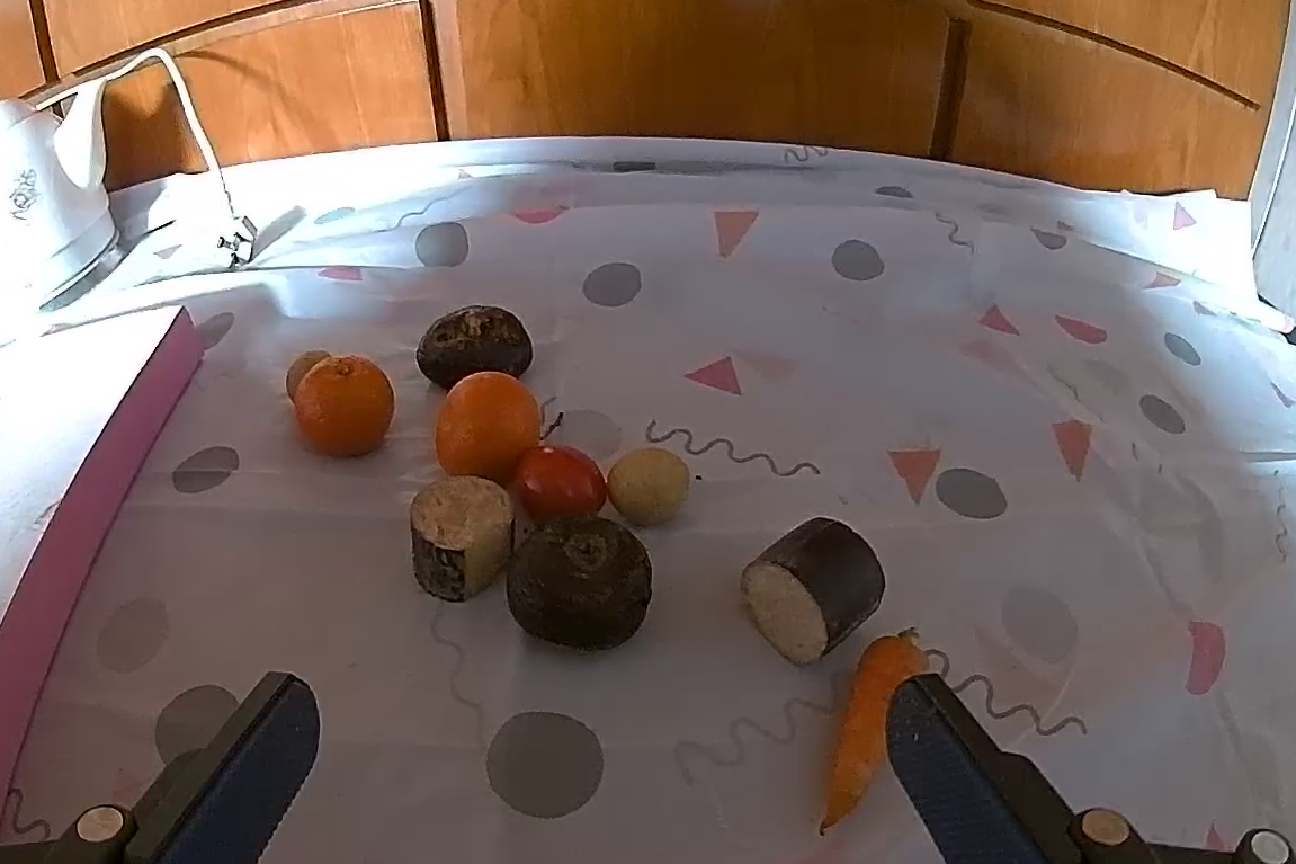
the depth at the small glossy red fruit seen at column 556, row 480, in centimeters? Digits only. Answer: 22.4
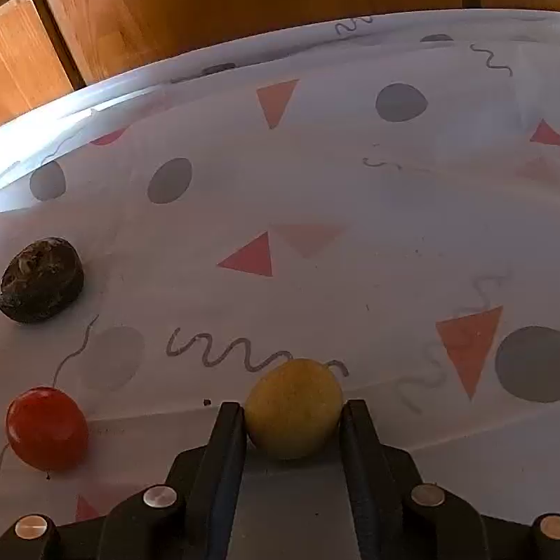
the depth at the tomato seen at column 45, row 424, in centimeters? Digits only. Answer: 11.7
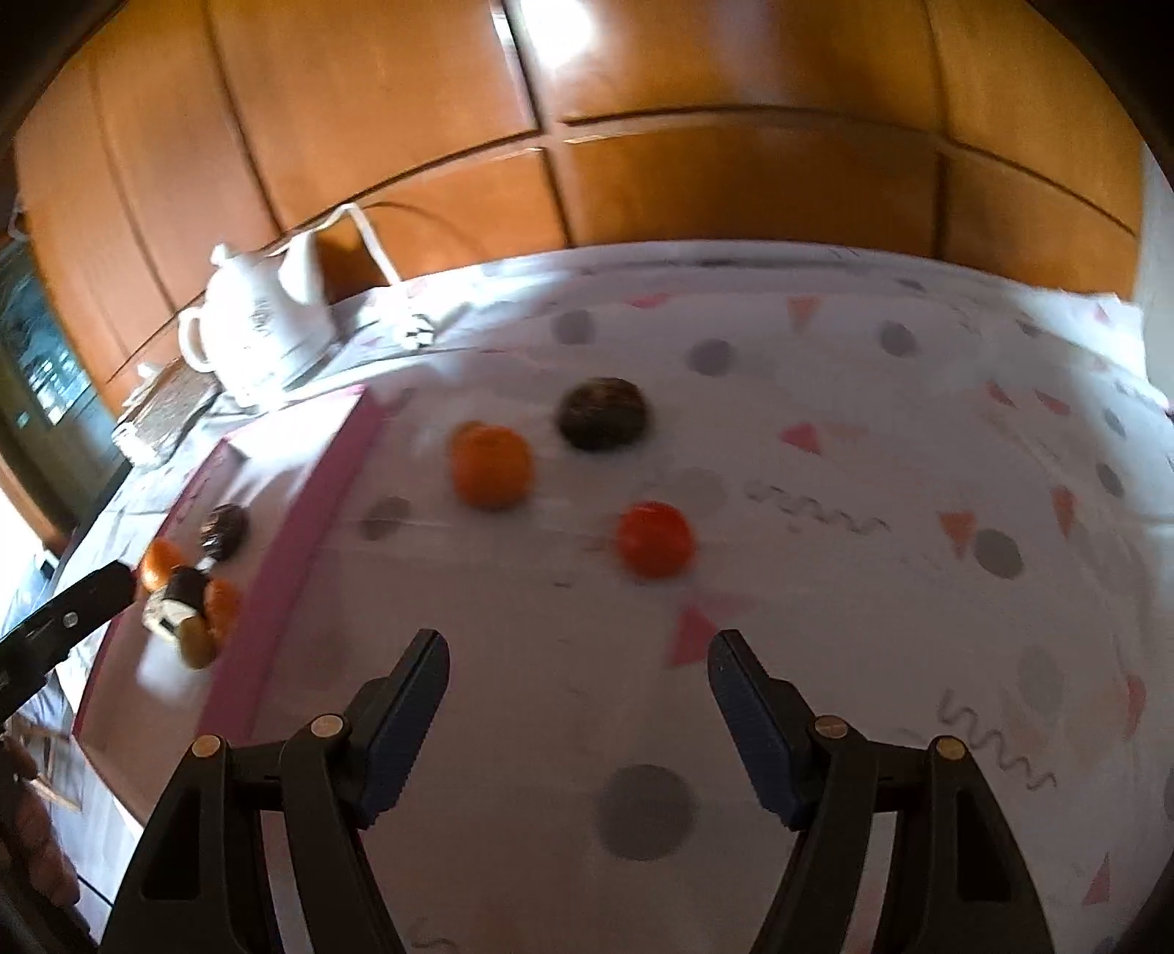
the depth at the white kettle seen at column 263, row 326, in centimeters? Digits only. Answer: 34.9
